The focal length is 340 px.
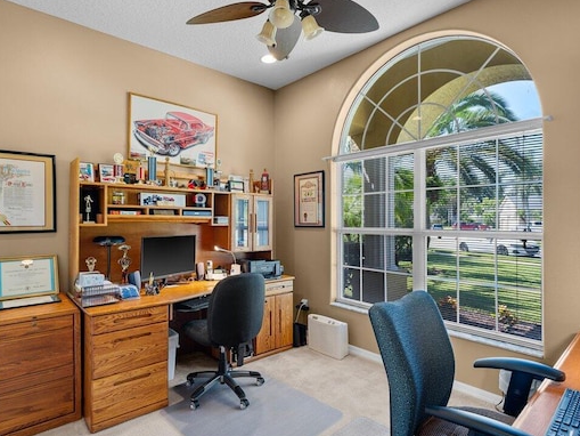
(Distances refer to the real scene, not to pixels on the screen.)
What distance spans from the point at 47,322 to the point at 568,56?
12.8 ft

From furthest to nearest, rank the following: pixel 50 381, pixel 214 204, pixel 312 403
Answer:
1. pixel 214 204
2. pixel 312 403
3. pixel 50 381

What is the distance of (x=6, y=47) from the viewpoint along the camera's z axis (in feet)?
8.32

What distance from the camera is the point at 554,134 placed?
2363mm

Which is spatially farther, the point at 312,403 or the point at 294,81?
the point at 294,81

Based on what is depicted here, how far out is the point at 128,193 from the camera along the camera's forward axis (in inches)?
120

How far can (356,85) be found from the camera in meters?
3.56

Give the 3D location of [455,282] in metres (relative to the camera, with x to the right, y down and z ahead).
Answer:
(1.43, 0.56, 2.96)

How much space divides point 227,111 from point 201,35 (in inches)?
37.4

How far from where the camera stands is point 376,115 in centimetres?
356

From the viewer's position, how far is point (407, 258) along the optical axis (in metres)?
3.26

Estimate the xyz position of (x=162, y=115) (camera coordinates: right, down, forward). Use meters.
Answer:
(-1.30, -1.04, 3.37)

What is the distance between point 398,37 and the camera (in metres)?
3.20

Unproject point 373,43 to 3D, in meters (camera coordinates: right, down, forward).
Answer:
(0.82, -1.73, 3.38)

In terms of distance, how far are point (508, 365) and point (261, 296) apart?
166 cm

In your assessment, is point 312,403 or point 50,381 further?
point 312,403

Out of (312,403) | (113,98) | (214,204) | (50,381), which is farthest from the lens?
(214,204)

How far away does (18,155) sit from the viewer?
256 cm

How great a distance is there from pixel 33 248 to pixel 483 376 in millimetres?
3734

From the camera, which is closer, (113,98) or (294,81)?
(113,98)

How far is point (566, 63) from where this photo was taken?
2.31m

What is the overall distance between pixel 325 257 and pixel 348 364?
1.13m

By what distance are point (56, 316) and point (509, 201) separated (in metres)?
3.41
